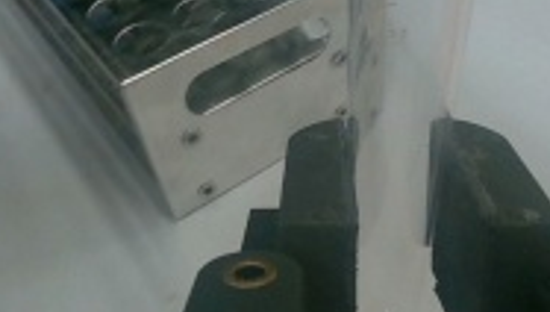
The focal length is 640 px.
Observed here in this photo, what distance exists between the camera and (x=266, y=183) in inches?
10.81

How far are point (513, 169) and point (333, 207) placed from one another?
1.05 inches

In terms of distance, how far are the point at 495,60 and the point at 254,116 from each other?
130 mm

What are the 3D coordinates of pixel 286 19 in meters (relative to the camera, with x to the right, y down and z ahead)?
(0.005, -0.050, 0.237)

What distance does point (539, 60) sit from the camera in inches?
11.89

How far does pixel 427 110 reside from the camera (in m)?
0.078

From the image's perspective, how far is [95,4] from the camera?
9.76 inches

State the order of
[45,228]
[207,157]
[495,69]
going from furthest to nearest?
[495,69], [45,228], [207,157]

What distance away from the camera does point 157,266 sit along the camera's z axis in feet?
0.837

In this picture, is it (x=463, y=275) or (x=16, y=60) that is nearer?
(x=463, y=275)

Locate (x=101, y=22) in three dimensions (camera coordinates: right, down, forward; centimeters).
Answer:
(-6.1, -4.8, 24.0)

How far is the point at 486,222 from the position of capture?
0.074 metres

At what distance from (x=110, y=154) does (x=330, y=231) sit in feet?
0.784

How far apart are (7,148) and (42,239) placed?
6.1 cm

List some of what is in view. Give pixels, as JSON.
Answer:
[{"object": "clear glass test tube", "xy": [401, 51]}]

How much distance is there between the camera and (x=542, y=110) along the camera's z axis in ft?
0.920

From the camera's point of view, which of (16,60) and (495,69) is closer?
(495,69)

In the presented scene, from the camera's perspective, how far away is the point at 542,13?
32.6 cm
